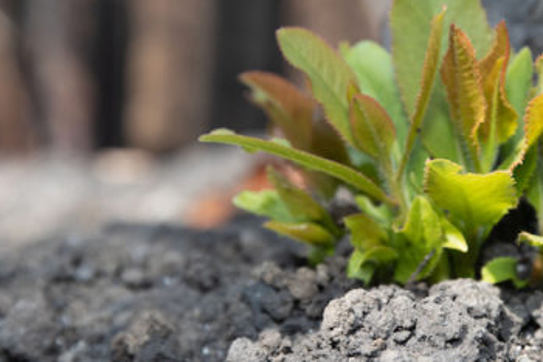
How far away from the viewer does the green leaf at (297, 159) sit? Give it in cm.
34.6

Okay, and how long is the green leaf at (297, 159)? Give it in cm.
5.2

